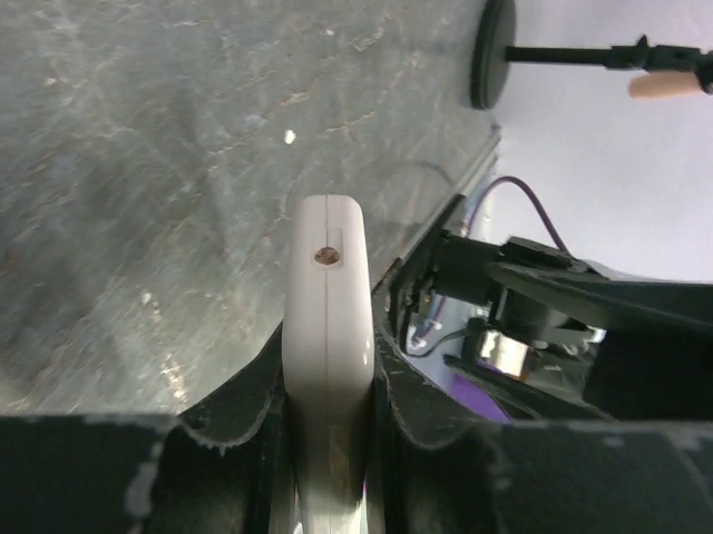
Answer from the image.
Farther one, the surface at (222,231) or the surface at (358,269)? Answer: surface at (222,231)
i need the depth for the surface at (198,355)
I need it in mm. Digits only. Answer: 196
Is it the surface at (96,33) or the surface at (145,362) that's closer to the camera? Answer: surface at (96,33)
depth of the surface at (195,326)
I need it in mm. Digits only. Answer: 190
Give me the range from the camera to the surface at (40,158). I need it in mm. Digits only. Answer: 118
